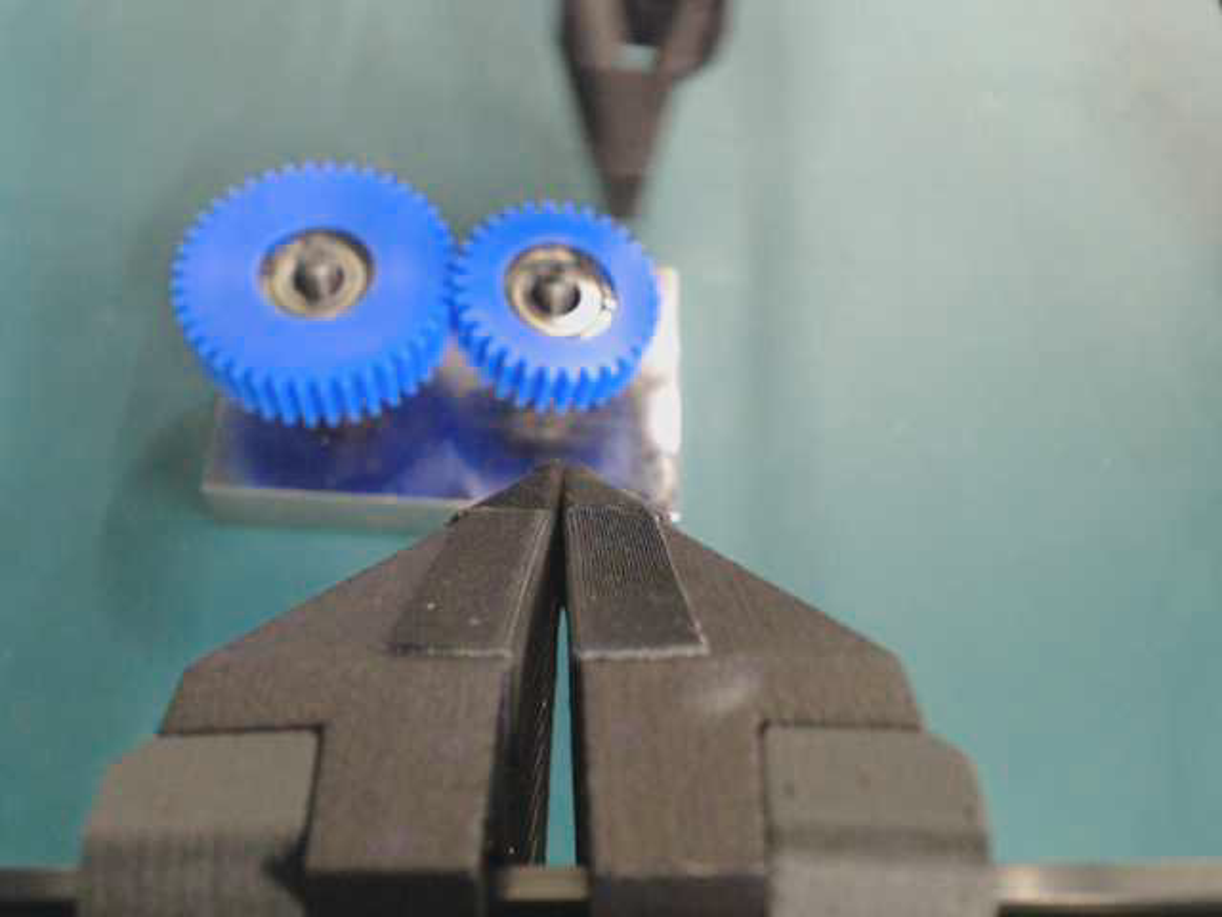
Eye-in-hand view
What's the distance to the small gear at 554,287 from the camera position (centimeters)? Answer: 33.7 cm
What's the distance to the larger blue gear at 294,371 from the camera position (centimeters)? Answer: 32.5 cm
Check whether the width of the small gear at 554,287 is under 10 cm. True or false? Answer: true
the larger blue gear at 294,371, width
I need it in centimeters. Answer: 7.5 cm
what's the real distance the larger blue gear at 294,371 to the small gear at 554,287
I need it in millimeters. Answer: 74 mm
